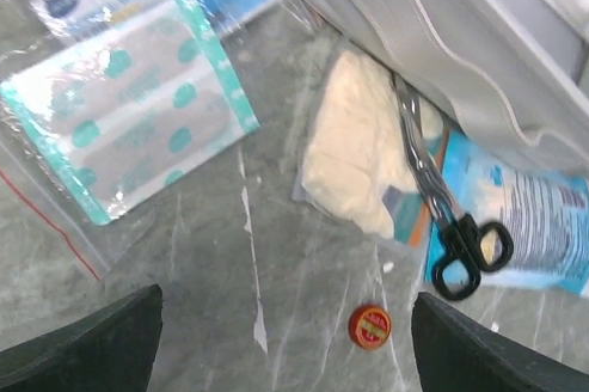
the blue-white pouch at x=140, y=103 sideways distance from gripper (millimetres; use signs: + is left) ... 64
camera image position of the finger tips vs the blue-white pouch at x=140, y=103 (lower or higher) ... lower
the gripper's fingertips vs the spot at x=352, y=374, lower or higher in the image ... higher
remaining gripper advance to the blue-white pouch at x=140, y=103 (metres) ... 0.088
